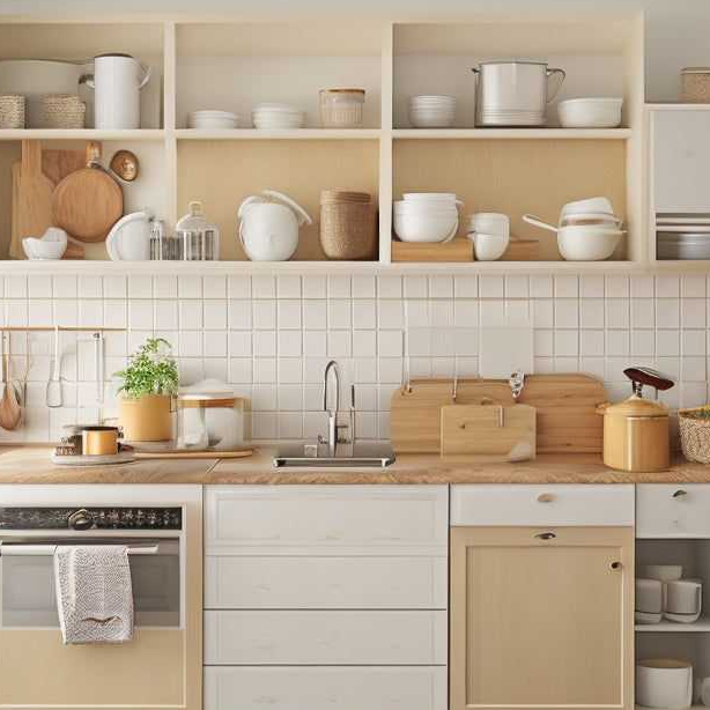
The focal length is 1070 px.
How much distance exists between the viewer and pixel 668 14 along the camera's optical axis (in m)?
3.88

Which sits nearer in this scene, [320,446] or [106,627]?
[106,627]

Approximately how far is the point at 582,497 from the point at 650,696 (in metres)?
0.69

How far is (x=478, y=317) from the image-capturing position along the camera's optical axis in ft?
12.8

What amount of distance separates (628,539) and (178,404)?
1.51 meters

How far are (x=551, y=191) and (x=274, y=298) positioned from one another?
1070mm

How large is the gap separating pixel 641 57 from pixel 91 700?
2.73 meters

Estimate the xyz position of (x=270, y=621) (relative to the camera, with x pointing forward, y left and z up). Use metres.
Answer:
(3.24, 0.26, -0.81)

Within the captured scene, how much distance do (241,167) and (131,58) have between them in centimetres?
53

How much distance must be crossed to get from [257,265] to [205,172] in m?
0.50

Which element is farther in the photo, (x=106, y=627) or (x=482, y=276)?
(x=482, y=276)

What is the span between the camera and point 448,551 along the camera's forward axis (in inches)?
128

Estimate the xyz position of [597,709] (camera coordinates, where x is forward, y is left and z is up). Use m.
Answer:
(3.27, -0.74, -1.08)

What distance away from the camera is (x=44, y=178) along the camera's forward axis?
12.5ft

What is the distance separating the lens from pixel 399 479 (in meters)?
3.24

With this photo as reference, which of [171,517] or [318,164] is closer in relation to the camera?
[171,517]

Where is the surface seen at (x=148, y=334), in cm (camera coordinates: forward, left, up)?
(389, 75, 7)

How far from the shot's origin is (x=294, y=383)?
3901 millimetres

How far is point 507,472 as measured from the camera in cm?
329

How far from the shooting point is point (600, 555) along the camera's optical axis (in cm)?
327

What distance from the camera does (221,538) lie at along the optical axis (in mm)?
3242
